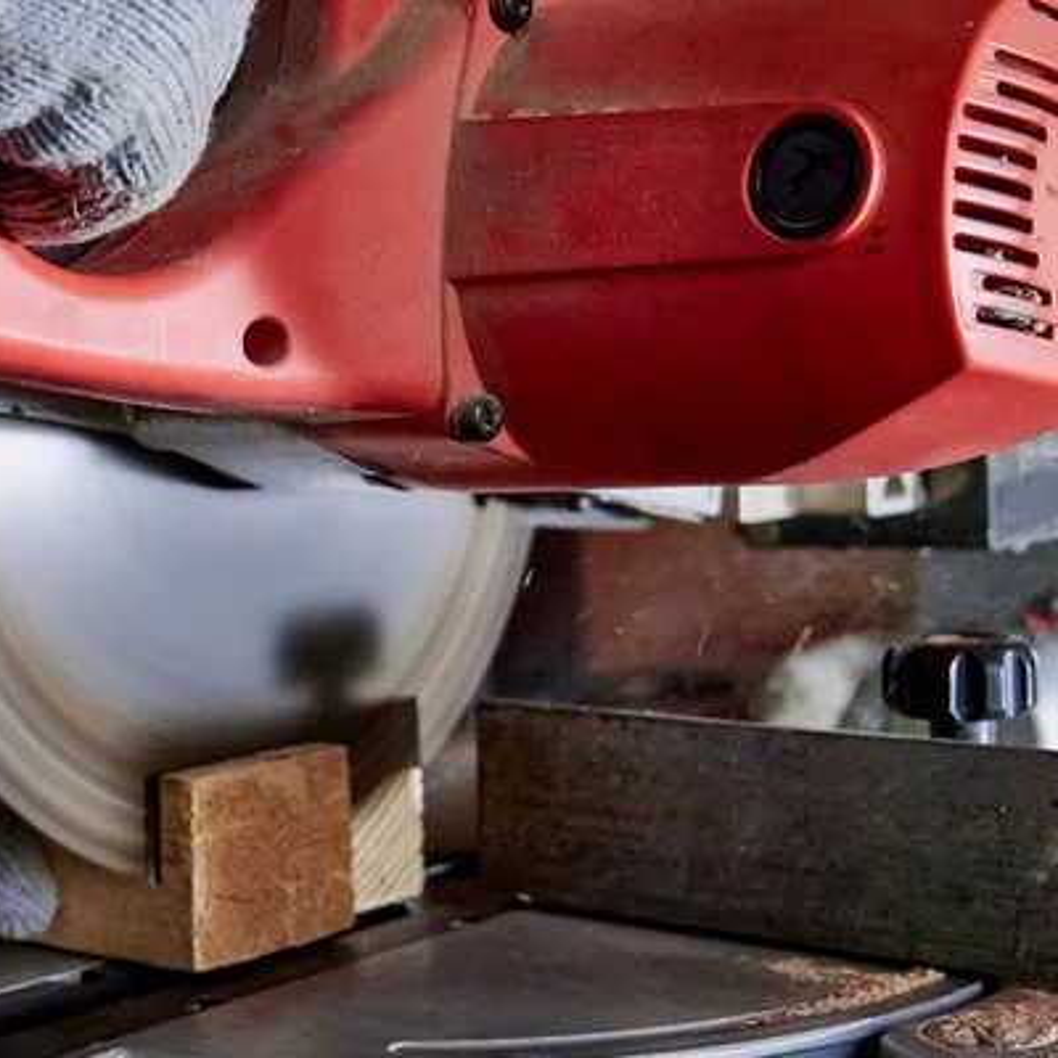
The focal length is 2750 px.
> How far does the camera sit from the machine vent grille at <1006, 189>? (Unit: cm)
81.8 cm
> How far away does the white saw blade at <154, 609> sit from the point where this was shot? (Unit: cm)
96.5 cm
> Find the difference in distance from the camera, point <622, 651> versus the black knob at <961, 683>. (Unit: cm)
16.1 cm
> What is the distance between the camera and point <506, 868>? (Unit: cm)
102.3 cm
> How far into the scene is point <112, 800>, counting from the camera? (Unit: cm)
96.4 cm
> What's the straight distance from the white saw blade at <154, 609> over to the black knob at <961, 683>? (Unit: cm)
27.7 cm
